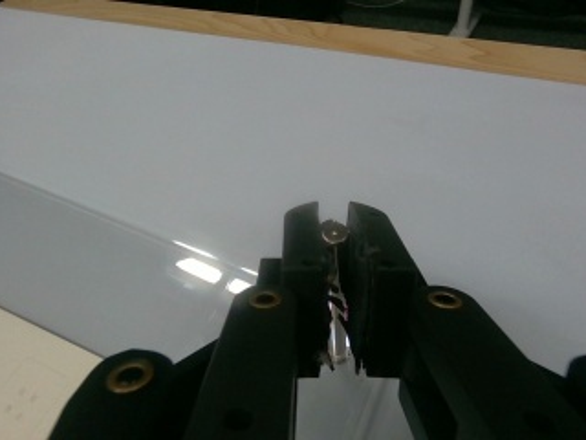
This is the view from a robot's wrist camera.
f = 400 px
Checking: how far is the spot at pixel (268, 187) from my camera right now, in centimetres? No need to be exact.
19 cm
